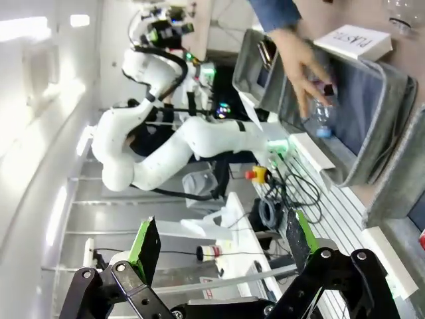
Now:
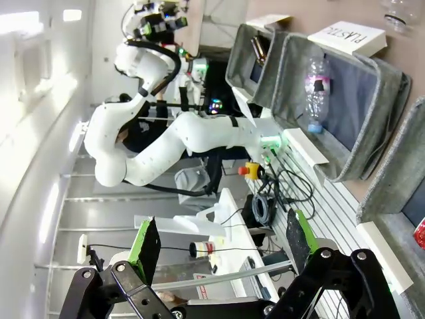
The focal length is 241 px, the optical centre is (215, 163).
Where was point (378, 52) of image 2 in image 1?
[383, 56]
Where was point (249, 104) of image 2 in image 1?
[256, 109]
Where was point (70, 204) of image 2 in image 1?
[78, 207]
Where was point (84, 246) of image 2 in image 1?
[91, 250]
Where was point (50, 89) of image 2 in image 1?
[58, 94]
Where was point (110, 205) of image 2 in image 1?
[118, 208]
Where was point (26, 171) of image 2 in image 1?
[34, 174]
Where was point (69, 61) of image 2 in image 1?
[77, 65]
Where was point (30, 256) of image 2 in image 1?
[37, 259]
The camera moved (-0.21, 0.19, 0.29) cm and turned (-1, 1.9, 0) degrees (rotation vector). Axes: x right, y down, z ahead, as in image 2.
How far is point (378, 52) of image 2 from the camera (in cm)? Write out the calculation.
Match in image 1: (383, 56)
Lens distortion: too large to triangulate
Estimated depth ≈ 34.1 cm
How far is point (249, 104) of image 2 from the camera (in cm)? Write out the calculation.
Match in image 1: (256, 109)
Lens distortion: small
Corrected for the turn = (256, 109) rotated by (1, -1.9, 0) degrees = (248, 105)
Disparity in x = 248 − 249 = -1 px, too small to triangulate
Estimated depth ≈ 69.0 cm
